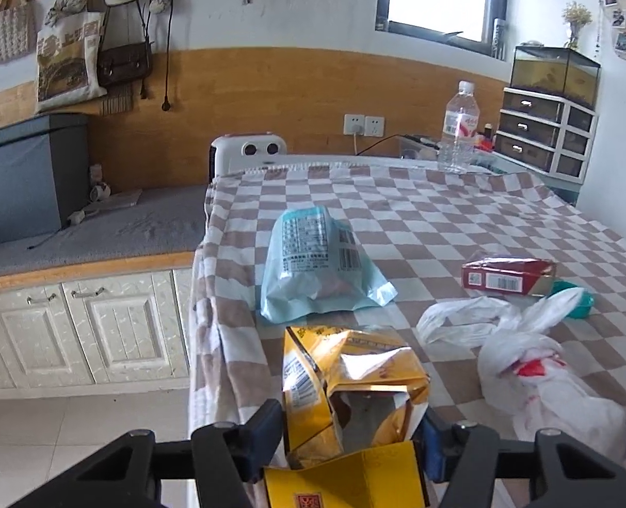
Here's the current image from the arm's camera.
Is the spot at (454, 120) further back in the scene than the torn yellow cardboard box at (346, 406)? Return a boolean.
true

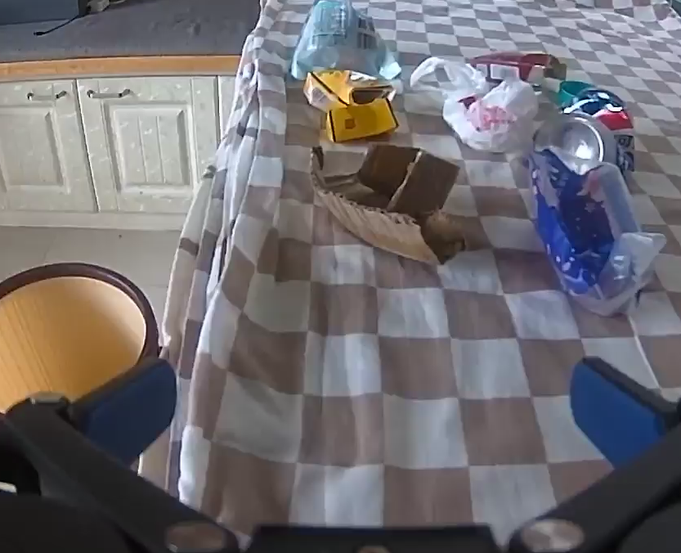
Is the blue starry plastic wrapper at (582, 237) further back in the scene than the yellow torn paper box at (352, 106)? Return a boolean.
false

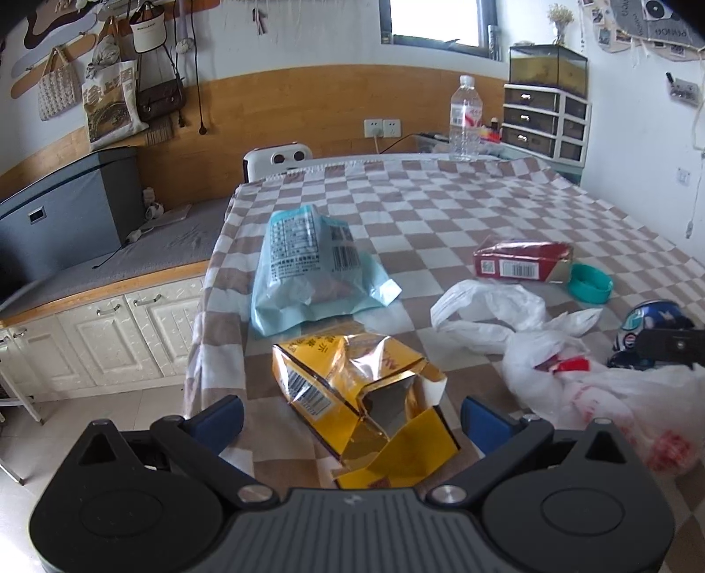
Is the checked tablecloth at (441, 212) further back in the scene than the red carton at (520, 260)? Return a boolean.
true

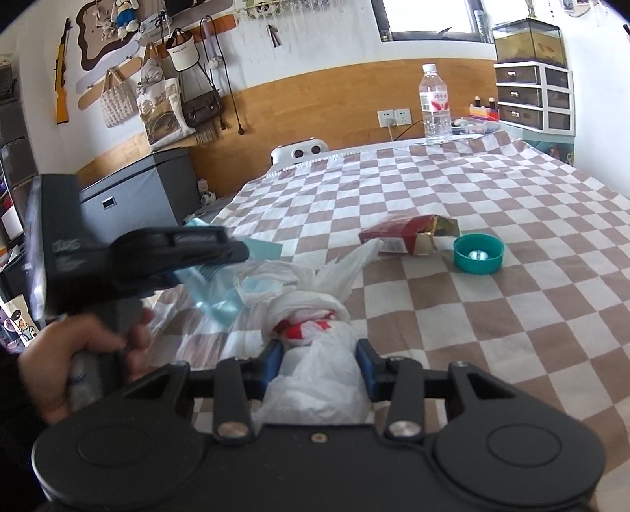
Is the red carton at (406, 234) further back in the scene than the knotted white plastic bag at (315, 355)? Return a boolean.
true

